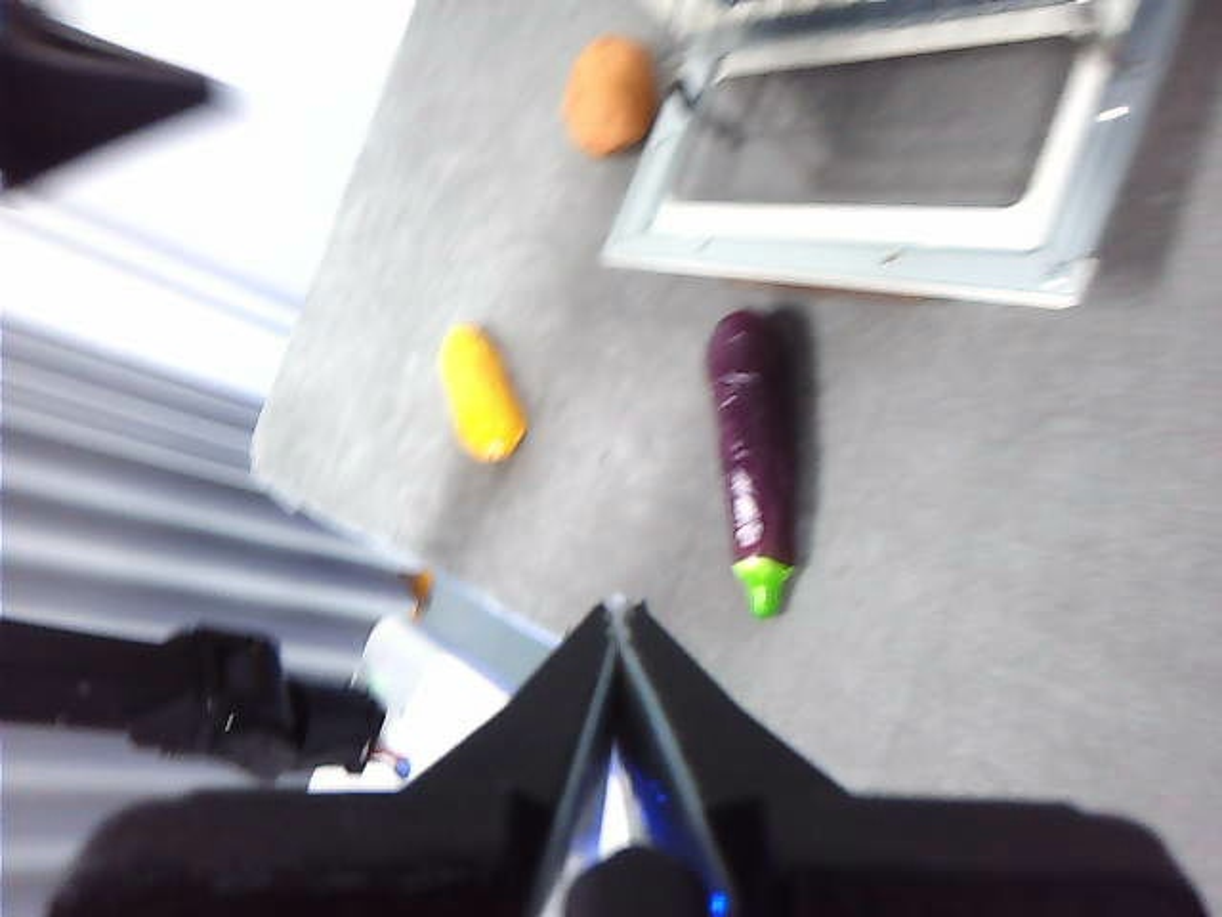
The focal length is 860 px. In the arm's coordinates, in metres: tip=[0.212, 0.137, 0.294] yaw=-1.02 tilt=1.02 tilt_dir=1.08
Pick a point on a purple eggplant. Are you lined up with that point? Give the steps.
Purple eggplant: pixel (749, 373)
Where the gripper would land if it went straight down: (1093, 780)
Gap right in the image ≈ -0.115 m
Gap up in the image ≈ 0.207 m
Image right, in the arm's axes = (cos(yaw), sin(yaw)) = (cos(-1.02), sin(-1.02)) = (0.523, -0.852)
Image up, in the arm's axes = (-sin(yaw), cos(yaw)) = (0.852, 0.523)
Move = gap right × image right + gap up × image up = -0.115 × (0.523, -0.852) + 0.207 × (0.852, 0.523) = (0.116, 0.206) m
Target = tip + move = (0.212, 0.137) + (0.116, 0.206) = (0.328, 0.343) m
Length of the move = √(0.116² + 0.206²) = 0.236 m
Lined up (within 0.02 m)? 0.236 ≥ 0.02, so no
